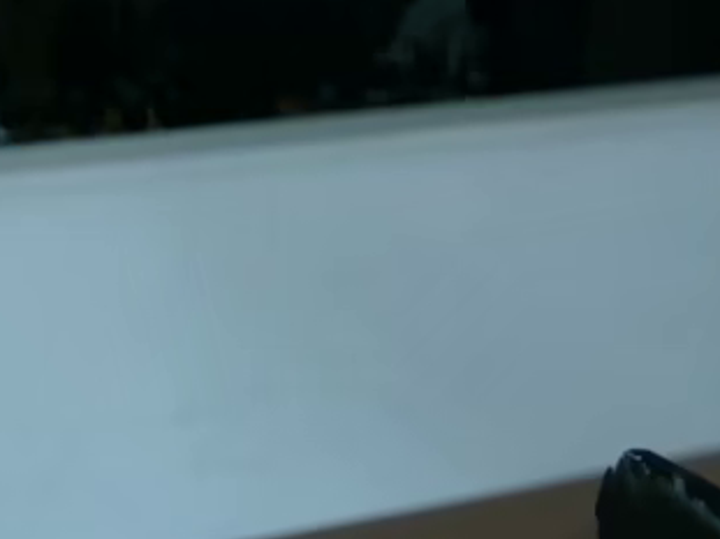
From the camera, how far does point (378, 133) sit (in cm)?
62.9

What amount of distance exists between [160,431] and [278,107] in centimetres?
29.6

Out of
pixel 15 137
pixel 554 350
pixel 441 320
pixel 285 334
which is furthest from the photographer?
pixel 554 350

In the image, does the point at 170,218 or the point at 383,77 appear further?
the point at 383,77

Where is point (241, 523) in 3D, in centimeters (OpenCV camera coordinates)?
(-11.1, 23.4, 69.6)

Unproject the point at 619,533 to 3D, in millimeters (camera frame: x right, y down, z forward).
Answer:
(31, 32, 99)

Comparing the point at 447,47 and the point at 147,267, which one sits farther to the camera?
the point at 447,47

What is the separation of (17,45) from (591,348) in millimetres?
584

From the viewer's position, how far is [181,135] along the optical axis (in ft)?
1.940

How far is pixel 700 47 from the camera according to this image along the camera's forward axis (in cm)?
75.4

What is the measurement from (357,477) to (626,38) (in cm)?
47.7

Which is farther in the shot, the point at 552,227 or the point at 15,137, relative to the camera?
the point at 552,227

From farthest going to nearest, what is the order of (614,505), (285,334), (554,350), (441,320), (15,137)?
(554,350), (441,320), (285,334), (15,137), (614,505)

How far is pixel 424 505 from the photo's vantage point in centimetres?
75.5

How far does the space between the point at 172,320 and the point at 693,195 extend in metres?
0.493

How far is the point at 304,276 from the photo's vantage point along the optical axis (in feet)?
2.092

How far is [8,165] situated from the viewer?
54.2 cm

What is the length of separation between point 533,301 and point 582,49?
0.235 m

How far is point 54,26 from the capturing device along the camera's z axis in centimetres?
54.5

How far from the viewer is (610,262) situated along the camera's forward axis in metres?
0.738

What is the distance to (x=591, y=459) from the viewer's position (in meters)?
0.807

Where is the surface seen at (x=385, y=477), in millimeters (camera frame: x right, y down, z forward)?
(21, 196, 732)

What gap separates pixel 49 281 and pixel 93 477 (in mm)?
184
